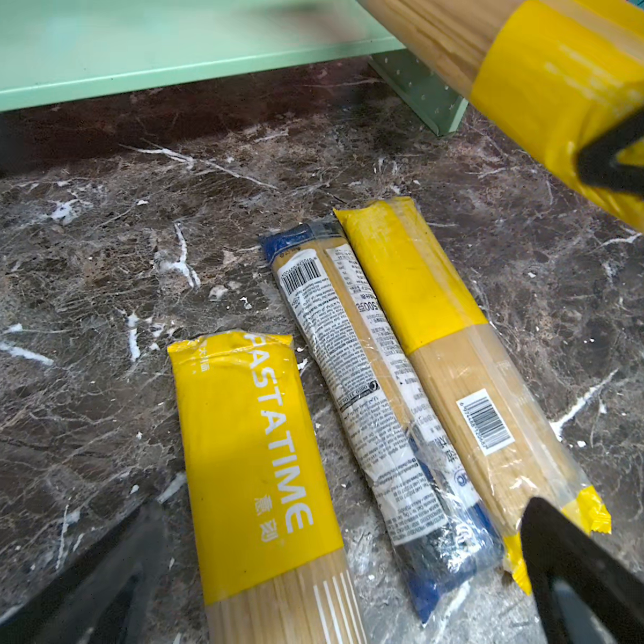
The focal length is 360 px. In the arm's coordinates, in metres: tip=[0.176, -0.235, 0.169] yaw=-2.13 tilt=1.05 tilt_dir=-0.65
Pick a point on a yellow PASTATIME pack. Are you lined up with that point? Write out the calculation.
Yellow PASTATIME pack: at (266, 526)
Going straight down, the gripper lands at: (297, 545)
Gap right in the picture ≈ -0.017 m
Gap up in the picture ≈ 0.009 m
Picture right, in the arm's axes = (cos(yaw), sin(yaw)) = (cos(-2.13), sin(-2.13)) = (-0.531, -0.848)
Picture up, in the arm's axes = (-sin(yaw), cos(yaw)) = (0.848, -0.531)
Move = gap right * picture right + gap up * picture up = -0.017 * (-0.531, -0.848) + 0.009 * (0.848, -0.531) = (0.017, 0.010) m
New position = tip + move = (0.176, -0.235) + (0.017, 0.010) = (0.193, -0.225) m
Distance to move = sqrt(0.017^2 + 0.010^2) = 0.01972 m
Lined up (within 0.02 m)? 0.01972 < 0.02, so yes
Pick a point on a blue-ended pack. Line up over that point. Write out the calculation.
Blue-ended pack: at (445, 540)
Going straight down, the gripper lands at: (297, 545)
Gap right in the picture ≈ 0.085 m
Gap up in the picture ≈ 0.002 m
Picture right, in the arm's axes = (cos(yaw), sin(yaw)) = (cos(-2.13), sin(-2.13)) = (-0.531, -0.848)
Picture up, in the arm's axes = (-sin(yaw), cos(yaw)) = (0.848, -0.531)
Move = gap right * picture right + gap up * picture up = 0.085 * (-0.531, -0.848) + 0.002 * (0.848, -0.531) = (-0.043, -0.073) m
New position = tip + move = (0.176, -0.235) + (-0.043, -0.073) = (0.133, -0.308) m
Distance to move = sqrt((-0.043)^2 + (-0.073)^2) = 0.085 m
Lined up already (within 0.02 m)? 0.085 >= 0.02, so no
